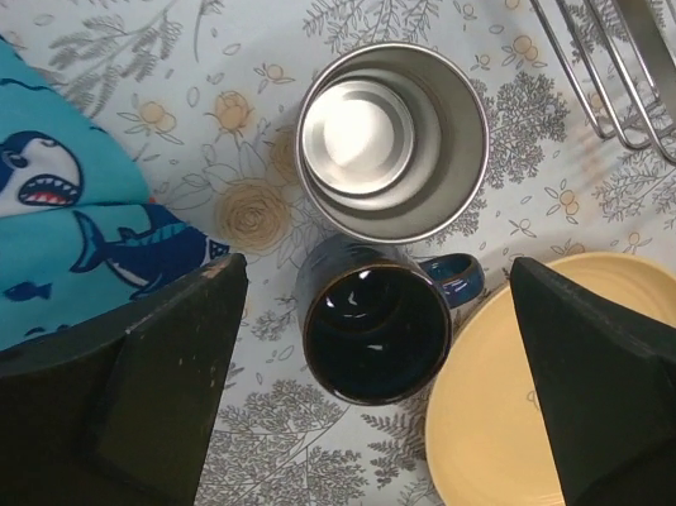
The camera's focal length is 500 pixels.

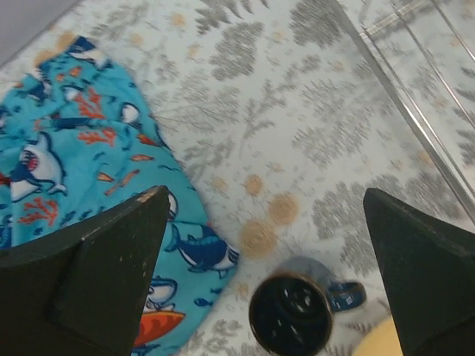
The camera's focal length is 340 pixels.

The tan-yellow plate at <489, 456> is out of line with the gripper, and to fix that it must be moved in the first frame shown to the left.
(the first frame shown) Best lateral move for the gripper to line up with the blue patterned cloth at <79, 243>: left.
